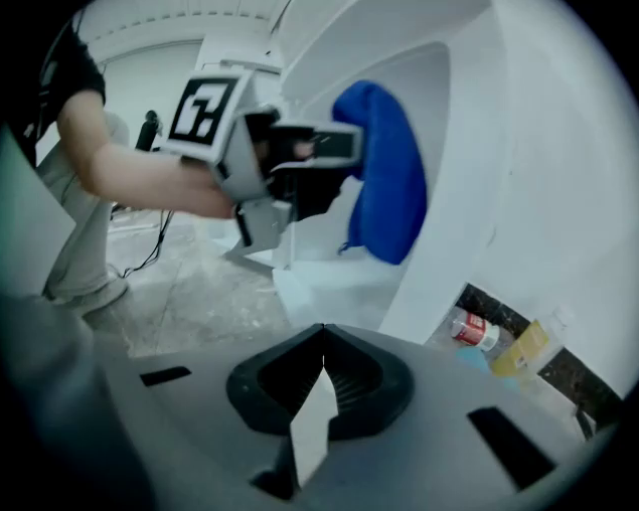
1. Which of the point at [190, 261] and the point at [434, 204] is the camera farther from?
the point at [190, 261]
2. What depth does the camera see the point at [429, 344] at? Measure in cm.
24.0 centimetres
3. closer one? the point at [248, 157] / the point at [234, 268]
the point at [248, 157]
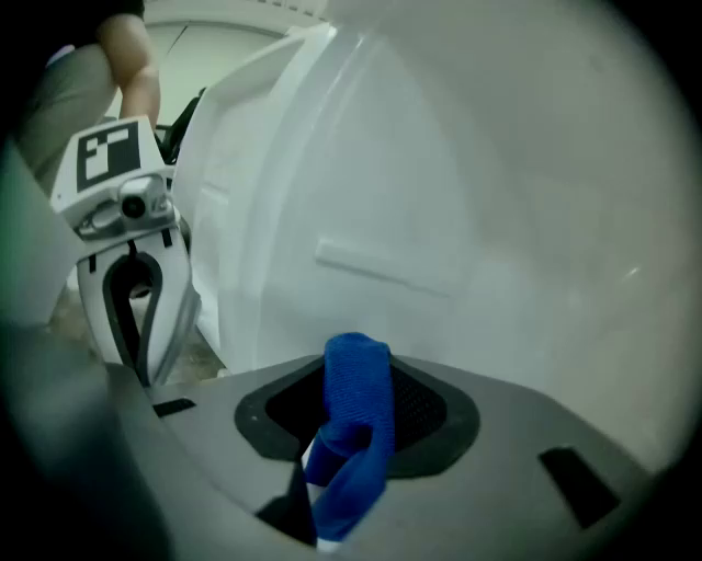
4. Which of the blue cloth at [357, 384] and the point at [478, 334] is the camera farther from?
the point at [478, 334]
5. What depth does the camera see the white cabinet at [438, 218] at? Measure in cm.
11.3 centimetres
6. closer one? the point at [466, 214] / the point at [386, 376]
the point at [386, 376]
